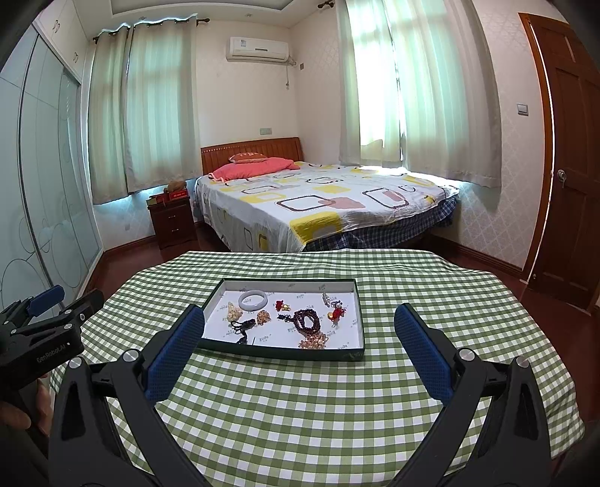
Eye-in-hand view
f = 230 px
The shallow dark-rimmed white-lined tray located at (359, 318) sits 0.421 m from the camera.
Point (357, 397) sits 0.287 m from the camera.
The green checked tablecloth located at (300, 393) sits 0.304 m from the camera.
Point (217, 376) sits 0.335 m from the camera.
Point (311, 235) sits 0.860 m from the camera.
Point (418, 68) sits 1.278 m from the camera.
